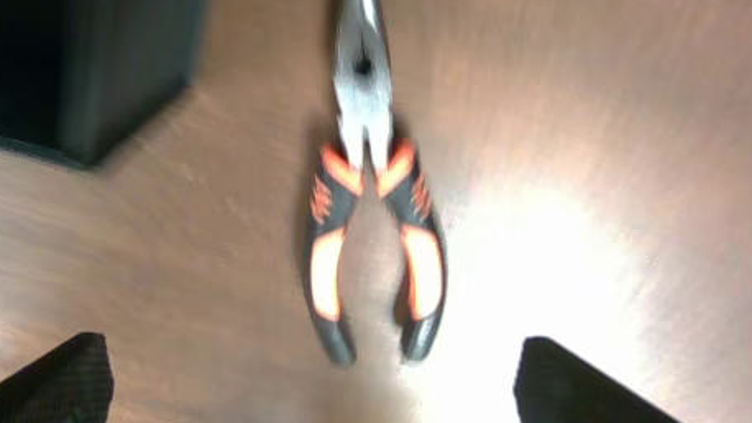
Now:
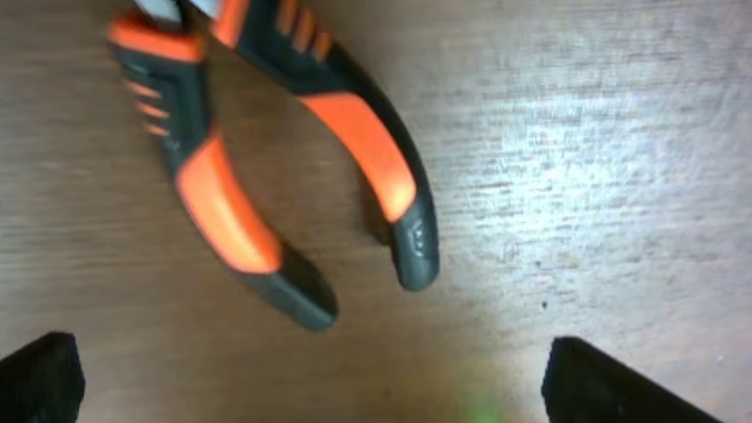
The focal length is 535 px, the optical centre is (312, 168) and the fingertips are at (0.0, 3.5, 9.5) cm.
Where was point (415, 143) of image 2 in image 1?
[448, 279]
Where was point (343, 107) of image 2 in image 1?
[421, 242]
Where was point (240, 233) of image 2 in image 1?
[328, 292]
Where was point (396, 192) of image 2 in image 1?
[426, 303]
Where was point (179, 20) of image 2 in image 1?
[361, 168]
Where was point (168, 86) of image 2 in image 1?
[336, 199]
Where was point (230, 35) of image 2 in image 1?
[383, 191]
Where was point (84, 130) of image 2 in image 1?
[264, 195]
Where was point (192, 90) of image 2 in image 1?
[346, 204]
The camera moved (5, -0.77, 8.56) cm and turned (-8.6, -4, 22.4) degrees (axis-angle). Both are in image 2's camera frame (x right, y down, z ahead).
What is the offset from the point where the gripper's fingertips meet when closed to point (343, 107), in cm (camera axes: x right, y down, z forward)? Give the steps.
In image 1: (421, 242)
Lens distortion: small
Without the rotation = (421, 242) rotated by (8.6, 4, -22.4) degrees = (464, 109)
Shift in x = 464 - 343 = 121 px
Pixels from centre = 464 - 312 = 152 px
Depth = (focal length · move right - pixels from centre · move ahead) / shift = (535 · 5 - 152 · 8.56) / 121 = (2675 - 1301.12) / 121 = 1373.88 / 121 = 11.4 cm
Right of the camera = (x - centre x) · depth / focal length = (343 - 312) · 11.4 / 535 = 0.7 cm
Down from the camera = (y - centre y) · depth / focal length = (107 - 168) · 11.4 / 535 = -1.3 cm
From the fingertips = (right, down, depth) - fingertips = (0.7, -1.3, 11.4) - (0.0, 3.5, 9.5) = (0.7, -4.8, 1.9) cm
Would the fingertips close on that exact spot? no
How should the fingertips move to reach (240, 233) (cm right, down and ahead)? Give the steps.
In image 1: (328, 292)
Lens distortion: small
Without the rotation = (328, 292) rotated by (8.6, 4, -22.4) degrees = (394, 190)
Shift in x = 394 - 240 = 154 px
Pixels from centre = 394 - 312 = 82 px
Depth = (focal length · move right - pixels from centre · move ahead) / shift = (535 · 5 - 82 · 8.56) / 154 = (2675 - 701.92) / 154 = 1973.08 / 154 = 12.8 cm
Right of the camera = (x - centre x) · depth / focal length = (240 - 312) · 12.8 / 535 = -1.7 cm
Down from the camera = (y - centre y) · depth / focal length = (233 - 168) · 12.8 / 535 = 1.6 cm
From the fingertips = (right, down, depth) - fingertips = (-1.7, 1.6, 12.8) - (0.0, 3.5, 9.5) = (-1.7, -1.9, 3.3) cm
Would the fingertips close on that exact spot? no
